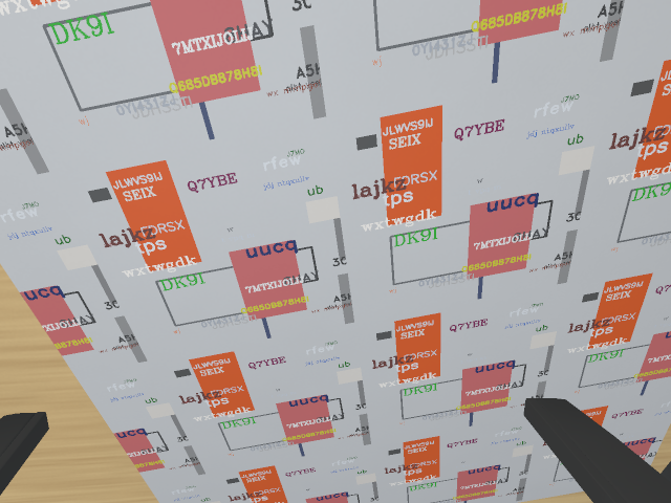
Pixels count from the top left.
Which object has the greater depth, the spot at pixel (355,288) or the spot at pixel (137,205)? The spot at pixel (355,288)
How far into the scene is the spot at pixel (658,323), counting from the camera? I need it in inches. 6.6 in
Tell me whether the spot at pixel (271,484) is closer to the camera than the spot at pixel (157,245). Nope
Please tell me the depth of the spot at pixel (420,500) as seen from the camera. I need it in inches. 8.4 in
